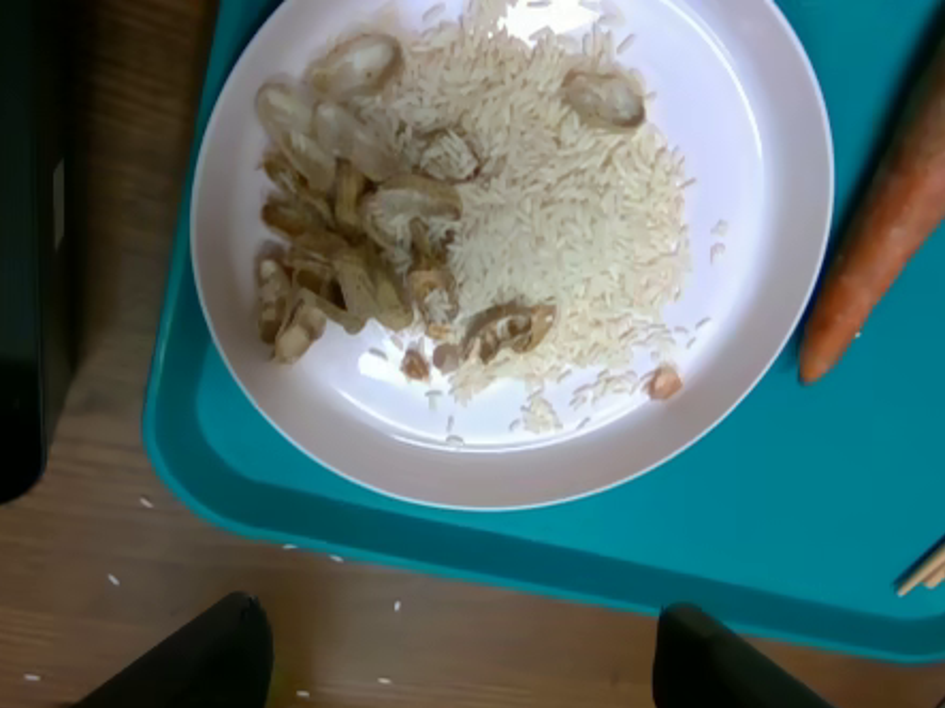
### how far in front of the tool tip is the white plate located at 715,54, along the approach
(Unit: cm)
approx. 14.0 centimeters

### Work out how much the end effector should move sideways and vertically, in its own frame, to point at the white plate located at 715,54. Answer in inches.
right 2.7 inches, then up 2.8 inches

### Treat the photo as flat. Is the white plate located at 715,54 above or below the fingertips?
above

